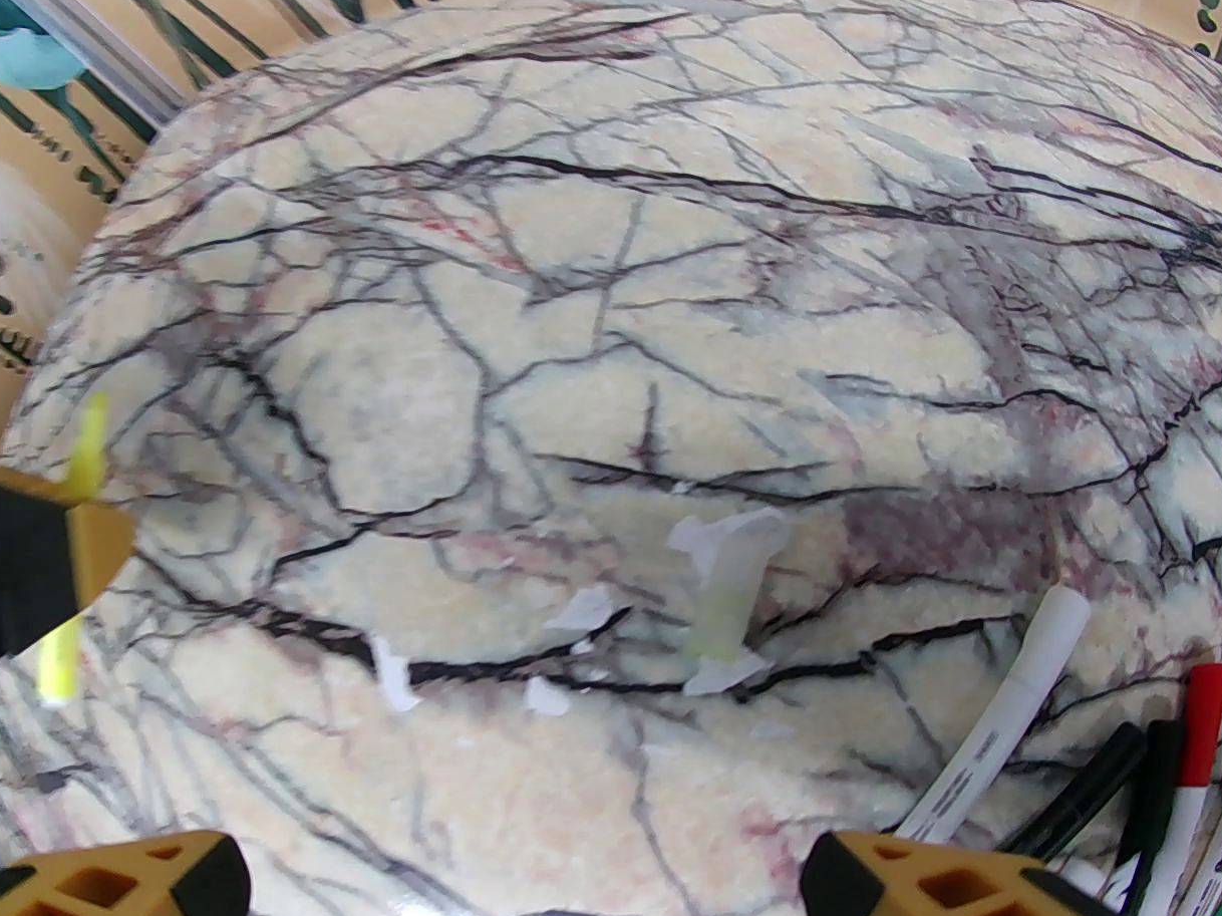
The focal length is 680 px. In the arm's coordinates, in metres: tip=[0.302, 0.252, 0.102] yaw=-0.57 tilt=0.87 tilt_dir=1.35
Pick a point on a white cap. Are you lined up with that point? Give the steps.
White cap: at (1061, 620)
Where the gripper would land if it went straight down: (676, 772)
Offset right in the picture: about 0.118 m
Offset up in the picture: about 0.028 m
Picture right, in the arm's axes = (cos(yaw), sin(yaw)) = (cos(-0.57), sin(-0.57)) = (0.842, -0.540)
Picture up, in the arm's axes = (-sin(yaw), cos(yaw)) = (0.540, 0.842)
Move = offset right * picture right + offset up * picture up = 0.118 * (0.842, -0.540) + 0.028 * (0.540, 0.842) = (0.114, -0.040) m
Goal = tip + move = (0.302, 0.252) + (0.114, -0.040) = (0.416, 0.212) m
Distance to move = sqrt(0.114^2 + (-0.040)^2) = 0.121 m
Lined up (within 0.02 m)? 0.121 >= 0.02, so no
